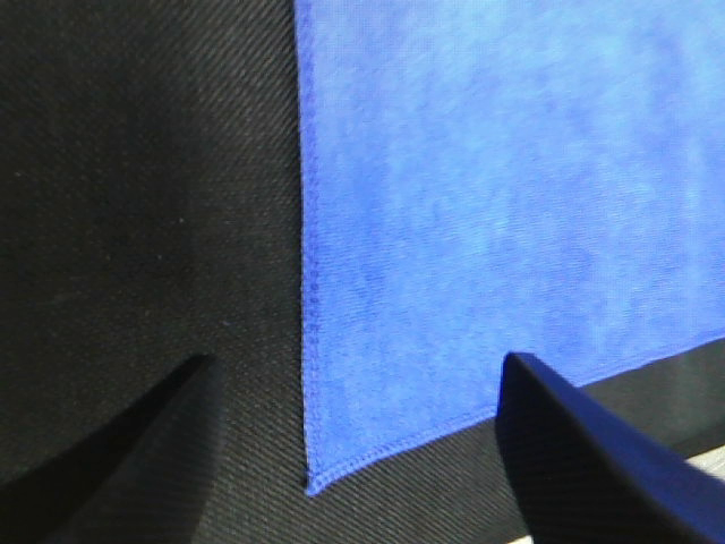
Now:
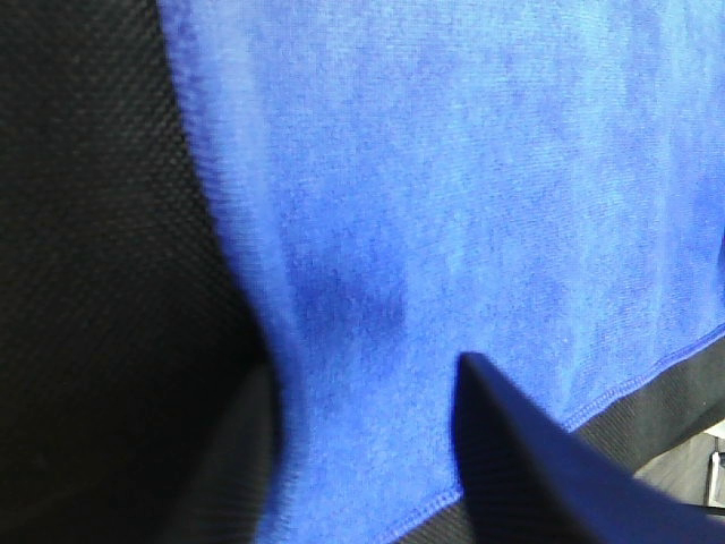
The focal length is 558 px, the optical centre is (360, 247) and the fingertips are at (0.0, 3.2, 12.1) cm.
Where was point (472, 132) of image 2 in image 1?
[513, 131]
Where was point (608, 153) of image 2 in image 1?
[635, 151]
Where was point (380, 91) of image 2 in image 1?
[441, 101]
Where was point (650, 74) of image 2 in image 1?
[675, 87]
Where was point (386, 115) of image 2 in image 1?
[446, 117]
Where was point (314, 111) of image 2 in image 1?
[394, 115]
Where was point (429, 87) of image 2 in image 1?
[479, 99]
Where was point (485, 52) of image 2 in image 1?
[522, 73]
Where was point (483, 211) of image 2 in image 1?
[522, 191]
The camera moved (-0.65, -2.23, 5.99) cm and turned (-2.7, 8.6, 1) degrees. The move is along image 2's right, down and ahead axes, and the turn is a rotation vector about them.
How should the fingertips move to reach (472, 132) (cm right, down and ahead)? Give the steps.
Same point in image 1: (513, 131)
Lens distortion: small
Without the rotation = (513, 131) rotated by (2.7, -8.6, -1) degrees = (425, 105)
Parallax in x = 425 − 472 = -47 px
Pixels from centre = 425 − 360 = 65 px
Depth = (focal length × move right − pixels from centre × move ahead) / parallax = (558 × (-0.65) − 65 × 5.99) / (-47) = (-362.7 − 389.35) / (-47) = -752.05 / (-47) = 16.0 cm
Right of the camera = (x − centre x) × depth / focal length = (472 − 360) × 16.0 / 558 = 3.2 cm
Down from the camera = (y − centre y) × depth / focal length = (132 − 247) × 16.0 / 558 = -3.3 cm
Offset = (right, down, depth) − fingertips = (3.2, -3.3, 16.0) − (0.0, 3.2, 12.1) = (3.2, -6.5, 3.9) cm
Between the fingers? no
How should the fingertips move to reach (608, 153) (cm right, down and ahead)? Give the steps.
Same point in image 1: (635, 151)
Lens distortion: small
Without the rotation = (635, 151) rotated by (2.7, -8.6, -1) degrees = (538, 126)
Parallax in x = 538 − 608 = -70 px
Pixels from centre = 538 − 360 = 178 px
Depth = (focal length × move right − pixels from centre × move ahead) / parallax = (558 × (-0.65) − 178 × 5.99) / (-70) = (-362.7 − 1066.22) / (-70) = -1428.92 / (-70) = 20.4 cm
Right of the camera = (x − centre x) × depth / focal length = (608 − 360) × 20.4 / 558 = 9.1 cm
Down from the camera = (y − centre y) × depth / focal length = (153 − 247) × 20.4 / 558 = -3.4 cm
Offset = (right, down, depth) − fingertips = (9.1, -3.4, 20.4) − (0.0, 3.2, 12.1) = (9.1, -6.6, 8.3) cm
Between the fingers? no
